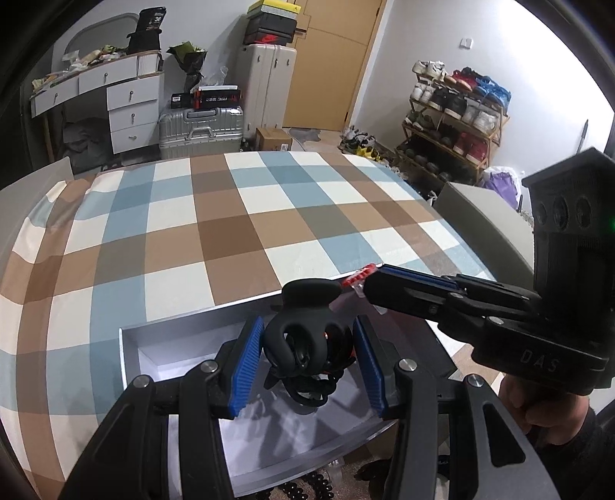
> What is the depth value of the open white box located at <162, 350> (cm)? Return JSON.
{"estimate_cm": 12.6}
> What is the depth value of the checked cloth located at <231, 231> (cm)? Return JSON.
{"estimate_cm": 25.5}
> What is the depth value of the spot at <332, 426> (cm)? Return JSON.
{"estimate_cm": 14.0}
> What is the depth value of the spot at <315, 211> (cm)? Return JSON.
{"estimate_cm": 31.3}
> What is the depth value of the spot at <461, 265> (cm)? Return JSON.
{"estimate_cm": 31.1}
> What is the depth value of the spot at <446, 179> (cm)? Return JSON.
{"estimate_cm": 123.8}
